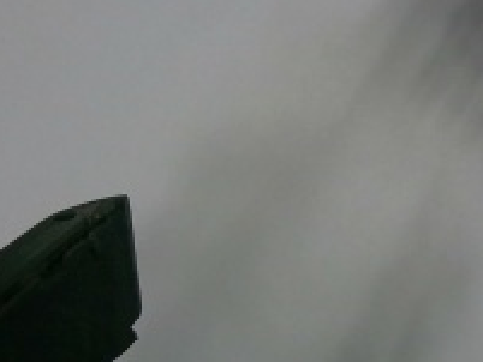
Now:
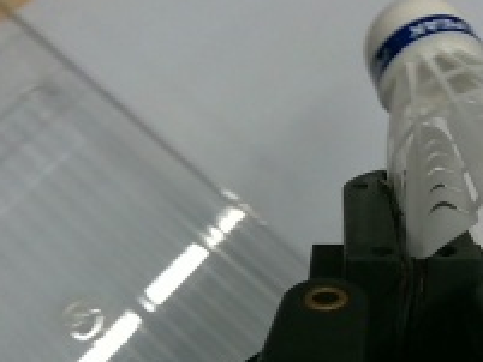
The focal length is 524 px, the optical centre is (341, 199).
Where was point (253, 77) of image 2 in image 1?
out of view
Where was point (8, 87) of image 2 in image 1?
out of view
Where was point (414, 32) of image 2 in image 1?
moved
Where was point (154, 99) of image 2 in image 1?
out of view
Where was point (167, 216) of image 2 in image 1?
out of view
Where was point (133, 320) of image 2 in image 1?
out of view
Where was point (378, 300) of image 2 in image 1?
on the gripper
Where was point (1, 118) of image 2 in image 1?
out of view
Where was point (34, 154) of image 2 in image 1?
out of view
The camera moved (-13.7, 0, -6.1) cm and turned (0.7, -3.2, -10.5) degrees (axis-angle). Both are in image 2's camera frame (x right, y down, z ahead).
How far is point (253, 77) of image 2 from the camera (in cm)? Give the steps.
Match in image 1: out of view, so can't triangulate
Depth by eye ≈ 30.4 cm
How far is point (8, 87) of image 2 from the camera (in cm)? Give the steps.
Match in image 1: out of view, so can't triangulate
Depth by eye ≈ 29.3 cm
